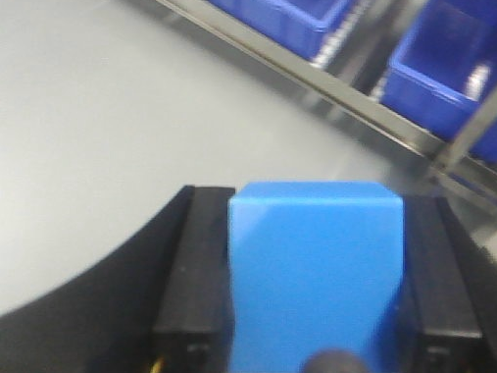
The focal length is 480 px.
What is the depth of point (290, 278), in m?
0.100
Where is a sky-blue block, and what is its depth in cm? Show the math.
Location: (316, 246)
Edge pixels: (315, 183), (317, 351)
Size in pixels = √((317 − 315)² + (351 − 183)²) = 168 px
Real size ≈ 3.6 cm
Depth = focal length × real size / size in pixels = 480 × 3.6 / 168 = 10.3 cm
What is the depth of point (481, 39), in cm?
141.2
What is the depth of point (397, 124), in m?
1.209
